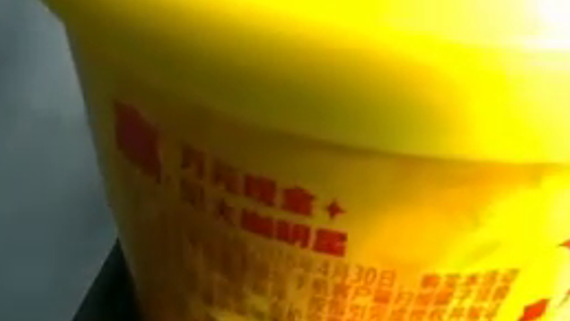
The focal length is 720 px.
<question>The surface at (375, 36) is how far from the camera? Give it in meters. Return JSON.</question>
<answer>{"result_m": 0.044}</answer>
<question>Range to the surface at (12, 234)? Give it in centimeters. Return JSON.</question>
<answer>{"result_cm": 27.3}</answer>
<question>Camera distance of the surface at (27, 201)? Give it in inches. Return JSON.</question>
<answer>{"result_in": 11.3}</answer>
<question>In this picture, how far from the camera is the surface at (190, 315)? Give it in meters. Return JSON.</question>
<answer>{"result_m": 0.068}</answer>
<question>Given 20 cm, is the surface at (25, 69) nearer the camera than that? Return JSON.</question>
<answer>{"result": false}</answer>
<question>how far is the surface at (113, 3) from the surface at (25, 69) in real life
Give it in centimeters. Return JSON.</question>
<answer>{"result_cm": 31.6}</answer>
